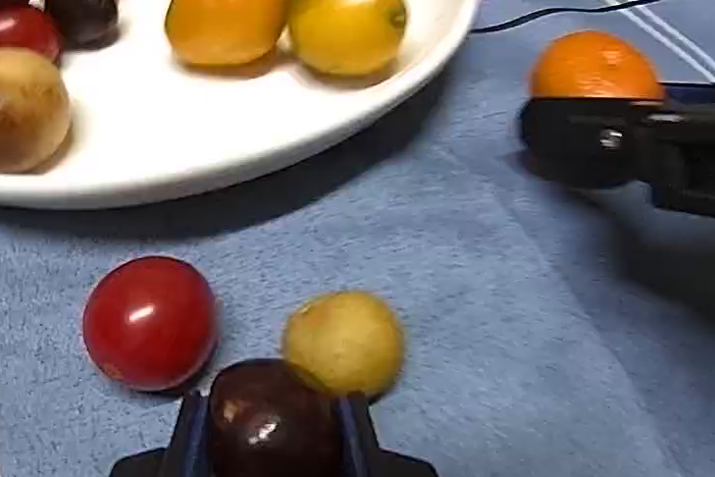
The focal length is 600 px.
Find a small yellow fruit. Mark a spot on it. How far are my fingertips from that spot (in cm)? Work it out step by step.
Where the fingertips would meet: at (269, 410), depth ~ 13.1 cm
Small yellow fruit: at (344, 342), depth ~ 12.4 cm
Forward = object depth - fingertip depth = 12.4 - 13.1 = -0.7 cm
Right of the fingertips ~ 1.6 cm
Down from the fingertips ~ -1.6 cm
Distance = sqrt(forward**2 + right**2 + down**2) = sqrt((-0.7)**2 + 1.6**2 + (-1.6)**2) = 2.4 cm
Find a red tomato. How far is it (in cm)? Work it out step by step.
Location: (148, 324)
Edges: (149, 256), (149, 391)
Size in the image = 391 - 256 = 135 px
Physical size ~ 3.0 cm
Distance = focal length * physical size / size in the image = 600 * 3.0 / 135 = 13.3 cm
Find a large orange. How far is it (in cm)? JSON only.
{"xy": [589, 63], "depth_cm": 15.4}
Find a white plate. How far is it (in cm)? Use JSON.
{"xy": [159, 129], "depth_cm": 19.0}
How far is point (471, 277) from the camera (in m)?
0.156
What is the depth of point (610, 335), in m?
0.142
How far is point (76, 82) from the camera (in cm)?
20.7
